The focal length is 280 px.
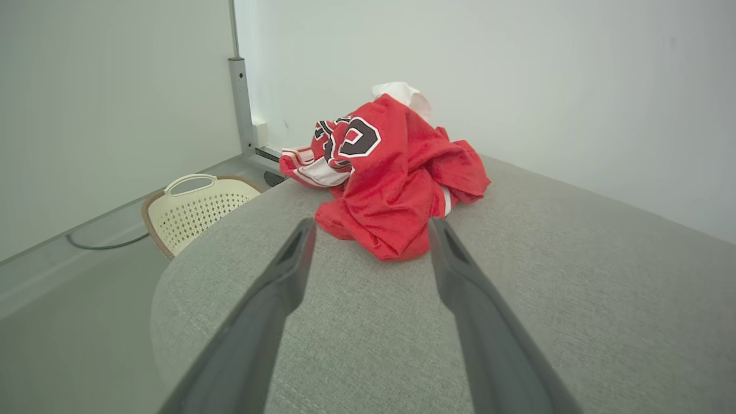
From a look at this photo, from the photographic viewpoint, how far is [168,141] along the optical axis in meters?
0.739

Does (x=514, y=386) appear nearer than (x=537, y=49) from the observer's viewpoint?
Yes

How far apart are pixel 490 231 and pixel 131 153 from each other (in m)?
0.829

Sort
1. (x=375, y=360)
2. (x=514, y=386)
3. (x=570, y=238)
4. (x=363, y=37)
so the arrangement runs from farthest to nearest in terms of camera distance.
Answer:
(x=363, y=37), (x=570, y=238), (x=375, y=360), (x=514, y=386)

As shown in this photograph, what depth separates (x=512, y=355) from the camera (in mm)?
61

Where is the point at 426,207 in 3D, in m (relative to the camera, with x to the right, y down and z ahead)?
(0.054, -0.012, 0.265)

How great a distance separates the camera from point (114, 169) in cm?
64.5

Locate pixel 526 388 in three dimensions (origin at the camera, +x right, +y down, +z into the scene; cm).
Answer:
(3.2, 3.5, 5.5)

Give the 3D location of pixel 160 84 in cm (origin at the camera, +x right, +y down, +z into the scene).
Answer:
(-52.2, -33.8, 66.9)

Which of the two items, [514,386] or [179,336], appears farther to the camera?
[179,336]

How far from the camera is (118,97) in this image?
1.968 feet

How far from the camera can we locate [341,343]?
0.208 metres

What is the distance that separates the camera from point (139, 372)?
49.3cm

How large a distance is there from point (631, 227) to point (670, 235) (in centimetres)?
6.0

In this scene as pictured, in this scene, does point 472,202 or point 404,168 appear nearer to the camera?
point 404,168

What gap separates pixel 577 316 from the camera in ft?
0.758

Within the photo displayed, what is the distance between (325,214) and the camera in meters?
0.289

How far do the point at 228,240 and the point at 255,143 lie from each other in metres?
0.782

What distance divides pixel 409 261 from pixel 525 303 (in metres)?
0.106

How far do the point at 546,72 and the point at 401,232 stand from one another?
21.41 inches

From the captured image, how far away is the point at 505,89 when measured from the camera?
59.5 centimetres

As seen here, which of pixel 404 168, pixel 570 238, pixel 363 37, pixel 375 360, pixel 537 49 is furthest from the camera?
pixel 363 37

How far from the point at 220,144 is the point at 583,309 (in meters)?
0.994
